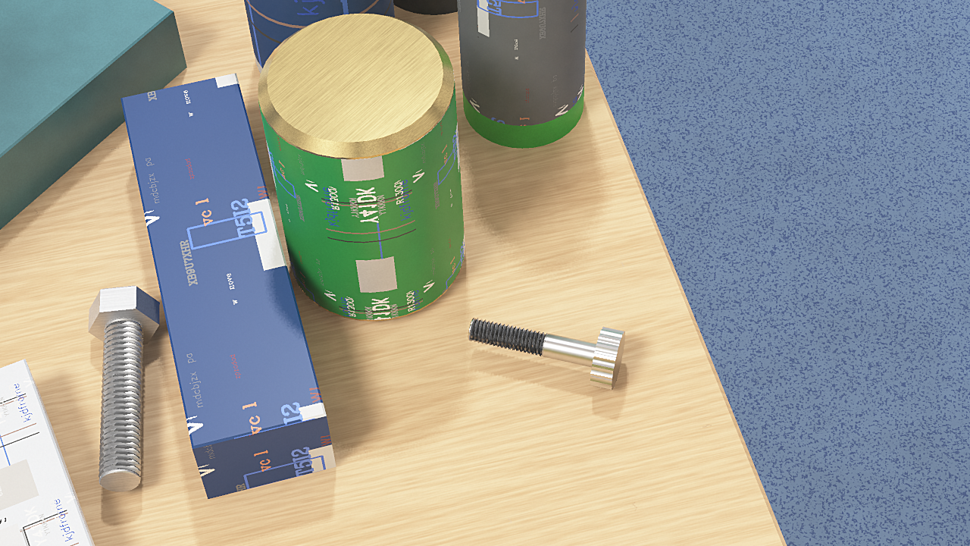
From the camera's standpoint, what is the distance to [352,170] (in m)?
0.635

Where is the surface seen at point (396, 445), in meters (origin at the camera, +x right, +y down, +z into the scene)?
(-0.035, 0.068, 0.680)

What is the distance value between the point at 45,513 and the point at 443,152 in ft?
0.651

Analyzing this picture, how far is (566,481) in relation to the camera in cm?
66.8

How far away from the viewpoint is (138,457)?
2.177 feet

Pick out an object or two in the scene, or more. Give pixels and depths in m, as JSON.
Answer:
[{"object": "can", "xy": [366, 164], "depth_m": 0.633}, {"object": "box", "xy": [226, 289], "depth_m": 0.680}]

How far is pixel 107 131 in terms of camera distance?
780mm

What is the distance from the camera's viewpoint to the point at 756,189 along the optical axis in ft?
5.710

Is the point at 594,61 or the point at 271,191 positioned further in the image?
the point at 594,61

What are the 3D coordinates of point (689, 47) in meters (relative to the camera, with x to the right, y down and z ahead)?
(0.219, -0.242, 1.862)

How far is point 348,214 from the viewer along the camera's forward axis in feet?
2.153

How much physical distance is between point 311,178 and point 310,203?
1.6 cm

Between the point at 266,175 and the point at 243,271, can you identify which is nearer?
the point at 243,271

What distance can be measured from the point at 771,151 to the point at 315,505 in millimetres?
1181

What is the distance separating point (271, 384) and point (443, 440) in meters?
0.074

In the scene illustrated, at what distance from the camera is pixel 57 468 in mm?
648

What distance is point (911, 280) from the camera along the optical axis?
1.667m

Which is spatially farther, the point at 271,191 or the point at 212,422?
the point at 271,191
